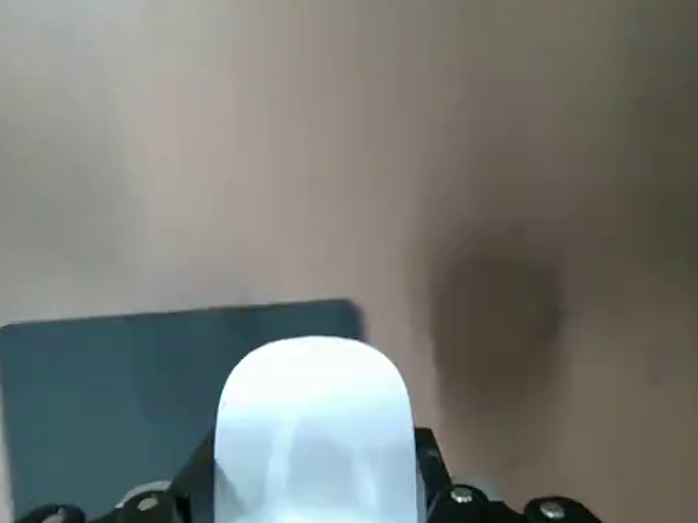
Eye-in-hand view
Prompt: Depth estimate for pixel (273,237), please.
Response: 25.2 centimetres

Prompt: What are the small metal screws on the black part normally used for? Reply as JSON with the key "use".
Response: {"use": "fastening parts together"}

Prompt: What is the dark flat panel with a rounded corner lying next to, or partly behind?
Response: a white rounded part

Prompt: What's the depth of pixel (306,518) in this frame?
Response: 13.2 centimetres

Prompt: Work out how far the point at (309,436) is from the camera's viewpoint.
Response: 13.5 centimetres

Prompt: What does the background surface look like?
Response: plain, smooth and beige-brown

